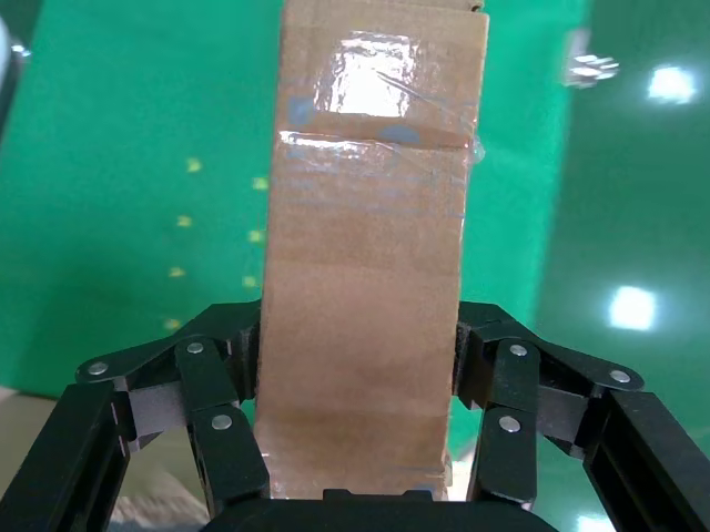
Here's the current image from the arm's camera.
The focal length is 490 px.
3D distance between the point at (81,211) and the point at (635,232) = 0.624 m
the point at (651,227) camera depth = 0.612 m
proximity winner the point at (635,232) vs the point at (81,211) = the point at (81,211)
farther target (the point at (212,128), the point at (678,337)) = the point at (678,337)
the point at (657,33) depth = 0.626 m
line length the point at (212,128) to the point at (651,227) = 0.531 m
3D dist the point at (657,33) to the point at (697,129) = 0.129 m
